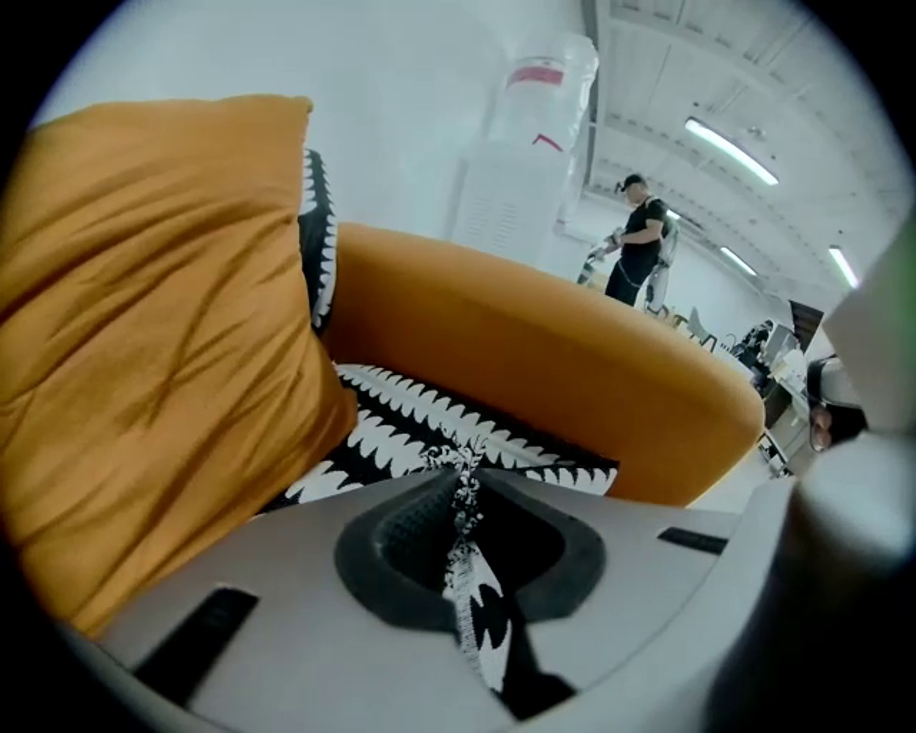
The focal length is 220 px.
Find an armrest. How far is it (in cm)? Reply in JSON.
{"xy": [507, 334], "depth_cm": 21.2}
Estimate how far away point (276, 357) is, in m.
0.135
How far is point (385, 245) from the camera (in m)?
0.255
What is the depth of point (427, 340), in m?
0.252
